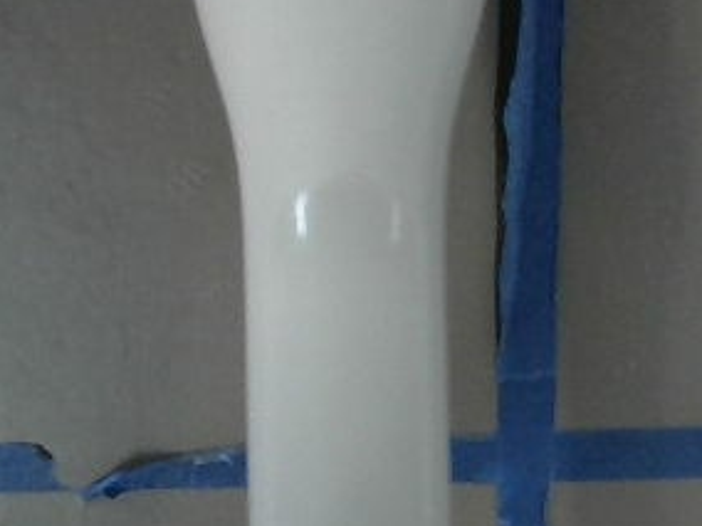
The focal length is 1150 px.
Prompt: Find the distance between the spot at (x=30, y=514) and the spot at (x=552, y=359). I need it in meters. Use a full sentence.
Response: Measured point to point, the spot at (x=30, y=514) and the spot at (x=552, y=359) are 0.097 m apart.

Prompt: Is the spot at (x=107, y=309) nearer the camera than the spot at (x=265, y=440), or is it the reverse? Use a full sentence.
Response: Of the spot at (x=107, y=309) and the spot at (x=265, y=440), the one in front from the camera's view is the spot at (x=265, y=440).

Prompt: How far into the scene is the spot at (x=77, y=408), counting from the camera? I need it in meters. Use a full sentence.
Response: The distance from the camera to the spot at (x=77, y=408) comes out to 0.198 m.

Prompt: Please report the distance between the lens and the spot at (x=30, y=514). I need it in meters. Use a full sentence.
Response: The z-distance from the camera to the spot at (x=30, y=514) is 0.204 m.

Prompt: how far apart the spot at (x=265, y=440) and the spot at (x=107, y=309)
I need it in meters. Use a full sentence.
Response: Going straight from the spot at (x=265, y=440) to the spot at (x=107, y=309) covers 0.073 m.

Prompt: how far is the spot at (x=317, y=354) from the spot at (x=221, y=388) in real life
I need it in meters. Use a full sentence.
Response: The actual distance between the spot at (x=221, y=388) and the spot at (x=317, y=354) is close to 0.075 m.

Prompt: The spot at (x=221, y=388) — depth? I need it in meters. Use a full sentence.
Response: From the lens, the spot at (x=221, y=388) is about 0.198 m away.

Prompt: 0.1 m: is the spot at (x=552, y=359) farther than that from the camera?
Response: yep

